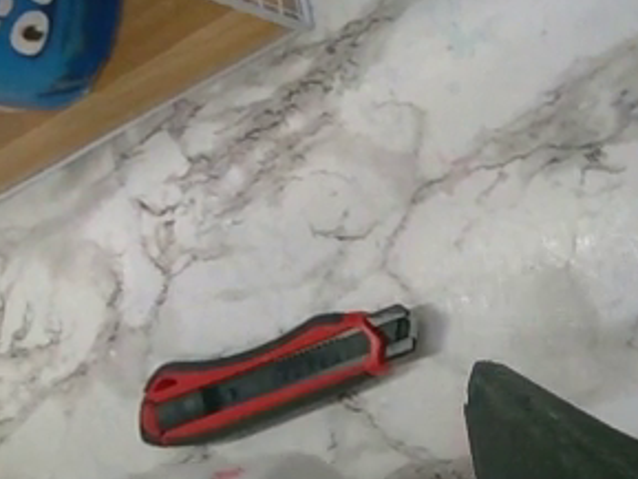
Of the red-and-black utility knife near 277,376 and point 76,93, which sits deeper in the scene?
Point 76,93, I'd say.

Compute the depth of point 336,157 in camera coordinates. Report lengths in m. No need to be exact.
It's about 0.38 meters away.

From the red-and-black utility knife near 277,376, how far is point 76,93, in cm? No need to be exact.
Approximately 19 centimeters.

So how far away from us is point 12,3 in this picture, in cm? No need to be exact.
That's 39 centimeters.

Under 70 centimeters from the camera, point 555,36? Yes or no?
Yes.

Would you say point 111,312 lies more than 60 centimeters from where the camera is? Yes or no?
No.

